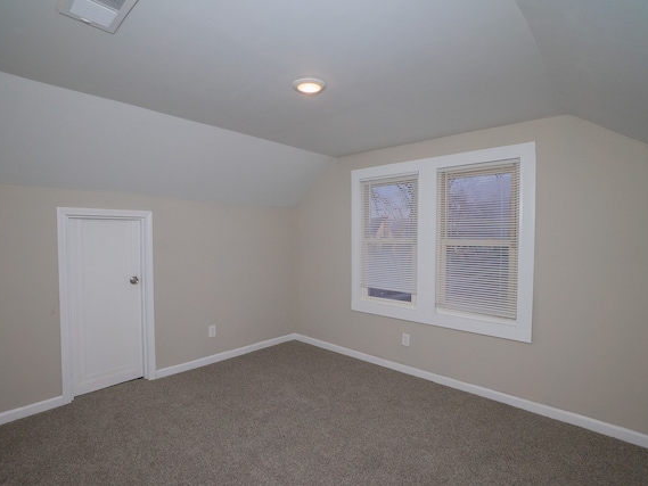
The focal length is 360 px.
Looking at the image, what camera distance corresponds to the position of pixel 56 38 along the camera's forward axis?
1.64 metres

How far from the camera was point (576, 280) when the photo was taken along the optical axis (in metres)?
2.78

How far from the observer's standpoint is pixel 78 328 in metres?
3.11

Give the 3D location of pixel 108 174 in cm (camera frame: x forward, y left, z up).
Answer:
(302, 186, 59)

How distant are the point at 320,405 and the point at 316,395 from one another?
19cm

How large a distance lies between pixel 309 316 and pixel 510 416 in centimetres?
252

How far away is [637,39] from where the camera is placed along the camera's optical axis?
1.27 m

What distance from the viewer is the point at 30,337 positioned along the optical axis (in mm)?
2790

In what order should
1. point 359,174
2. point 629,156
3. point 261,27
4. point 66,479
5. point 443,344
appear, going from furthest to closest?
point 359,174 > point 443,344 > point 629,156 > point 66,479 > point 261,27

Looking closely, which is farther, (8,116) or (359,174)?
(359,174)

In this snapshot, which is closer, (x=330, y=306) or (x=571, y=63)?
(x=571, y=63)

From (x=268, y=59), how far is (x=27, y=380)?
306cm

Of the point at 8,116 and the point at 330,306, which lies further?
the point at 330,306

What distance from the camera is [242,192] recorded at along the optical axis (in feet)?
13.4

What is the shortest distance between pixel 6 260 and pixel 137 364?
1507 millimetres

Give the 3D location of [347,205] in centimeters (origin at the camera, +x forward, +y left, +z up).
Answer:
(423, -28, 44)

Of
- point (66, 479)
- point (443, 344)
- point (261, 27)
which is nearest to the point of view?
point (261, 27)

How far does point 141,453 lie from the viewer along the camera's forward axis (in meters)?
2.35

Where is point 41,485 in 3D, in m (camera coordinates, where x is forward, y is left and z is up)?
(2.03, 1.64, -1.41)

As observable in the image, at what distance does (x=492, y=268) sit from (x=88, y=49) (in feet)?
10.7

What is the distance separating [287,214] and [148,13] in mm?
3403

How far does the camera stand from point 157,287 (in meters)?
3.57

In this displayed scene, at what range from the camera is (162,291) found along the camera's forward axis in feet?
11.8
